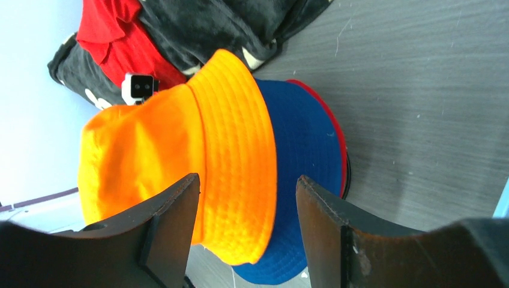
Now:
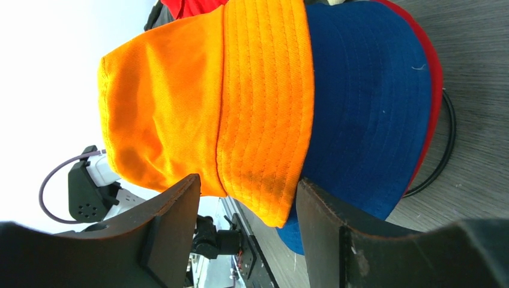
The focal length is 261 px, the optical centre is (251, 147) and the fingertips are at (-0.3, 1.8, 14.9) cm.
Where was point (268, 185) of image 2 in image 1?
[249, 230]
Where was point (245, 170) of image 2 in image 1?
[229, 221]
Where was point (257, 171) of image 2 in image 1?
[240, 220]
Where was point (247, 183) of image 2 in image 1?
[230, 231]
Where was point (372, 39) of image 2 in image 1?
[299, 113]
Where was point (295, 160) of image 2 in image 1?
[268, 210]
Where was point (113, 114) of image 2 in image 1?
[103, 183]
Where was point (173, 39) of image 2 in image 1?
[156, 117]
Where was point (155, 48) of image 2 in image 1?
[143, 125]
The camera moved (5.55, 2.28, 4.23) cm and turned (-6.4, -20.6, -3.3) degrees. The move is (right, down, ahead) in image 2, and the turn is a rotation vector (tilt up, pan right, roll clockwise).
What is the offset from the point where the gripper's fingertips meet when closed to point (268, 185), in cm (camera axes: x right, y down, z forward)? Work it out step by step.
Same point in image 1: (249, 230)
Lens distortion: small
With the camera's turn undone = (249, 230) rotated by (6.4, 20.6, 3.3) degrees = (341, 205)
Disparity in x = 341 - 268 = 73 px
Pixels from centre = 341 - 251 = 90 px
Depth = (focal length * move right - pixels from centre * move ahead) / disparity = (261 * 5.55 - 90 * 4.23) / 73 = (1448.55 - 380.7) / 73 = 1067.85 / 73 = 14.6 cm
Right of the camera = (x - centre x) * depth / focal length = (268 - 251) * 14.6 / 261 = 1.0 cm
Down from the camera = (y - centre y) * depth / focal length = (185 - 147) * 14.6 / 261 = 2.1 cm
From the fingertips = (right, down, depth) - fingertips = (1.0, 2.1, 14.6) - (-0.3, 1.8, 14.9) = (1.3, 0.3, -0.3) cm
Between the fingers? yes
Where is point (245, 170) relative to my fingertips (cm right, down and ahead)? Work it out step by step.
Same point in image 1: (229, 221)
Lens distortion: small
With the camera's turn undone = (229, 221) rotated by (6.4, 20.6, 3.3) degrees = (321, 193)
Disparity in x = 321 - 245 = 76 px
Pixels from centre = 321 - 251 = 70 px
Depth = (focal length * move right - pixels from centre * move ahead) / disparity = (261 * 5.55 - 70 * 4.23) / 76 = (1448.55 - 296.1) / 76 = 1152.45 / 76 = 15.2 cm
Right of the camera = (x - centre x) * depth / focal length = (245 - 251) * 15.2 / 261 = -0.3 cm
Down from the camera = (y - centre y) * depth / focal length = (170 - 147) * 15.2 / 261 = 1.3 cm
From the fingertips = (right, down, depth) - fingertips = (-0.3, 1.3, 15.2) - (-0.3, 1.8, 14.9) = (0.0, -0.5, 0.3) cm
Between the fingers? yes
